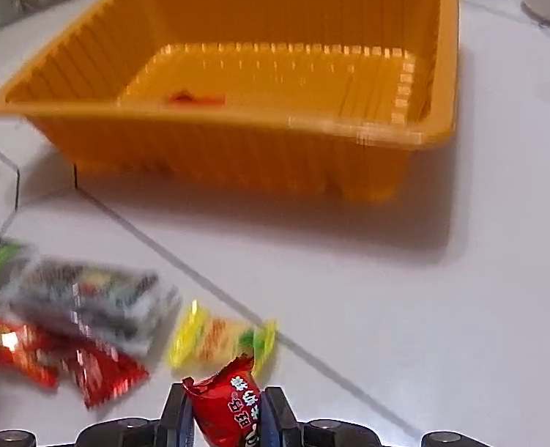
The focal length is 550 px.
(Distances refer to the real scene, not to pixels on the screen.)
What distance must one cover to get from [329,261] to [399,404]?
0.08 metres

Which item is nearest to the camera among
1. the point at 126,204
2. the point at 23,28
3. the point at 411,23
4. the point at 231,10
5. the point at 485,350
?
the point at 485,350

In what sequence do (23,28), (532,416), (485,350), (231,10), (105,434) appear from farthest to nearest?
(23,28), (231,10), (485,350), (532,416), (105,434)

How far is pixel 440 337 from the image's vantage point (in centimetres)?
23.8

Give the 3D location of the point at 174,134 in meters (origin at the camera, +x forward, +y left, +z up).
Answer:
(0.292, 0.054, 0.049)

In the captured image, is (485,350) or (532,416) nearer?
(532,416)

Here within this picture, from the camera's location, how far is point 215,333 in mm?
238

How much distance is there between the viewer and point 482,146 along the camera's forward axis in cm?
32.2

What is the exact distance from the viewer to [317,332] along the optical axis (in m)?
0.25

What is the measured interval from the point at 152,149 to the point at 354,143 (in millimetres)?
122

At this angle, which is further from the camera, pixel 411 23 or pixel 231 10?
pixel 231 10

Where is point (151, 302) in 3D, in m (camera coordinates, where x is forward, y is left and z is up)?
(0.246, 0.057, -0.036)

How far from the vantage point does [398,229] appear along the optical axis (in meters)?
0.29

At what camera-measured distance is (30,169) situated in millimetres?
370

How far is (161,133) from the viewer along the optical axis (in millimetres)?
294

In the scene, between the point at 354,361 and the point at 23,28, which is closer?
the point at 354,361

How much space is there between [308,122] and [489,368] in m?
0.14

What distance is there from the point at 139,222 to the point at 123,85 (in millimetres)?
154

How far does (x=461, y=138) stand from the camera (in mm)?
330

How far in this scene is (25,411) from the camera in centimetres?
23.5

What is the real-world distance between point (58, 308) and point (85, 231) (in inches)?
3.32

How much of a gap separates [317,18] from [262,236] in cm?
20.6

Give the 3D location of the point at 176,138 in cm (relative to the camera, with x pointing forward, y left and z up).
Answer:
(29.6, 5.4, 4.7)
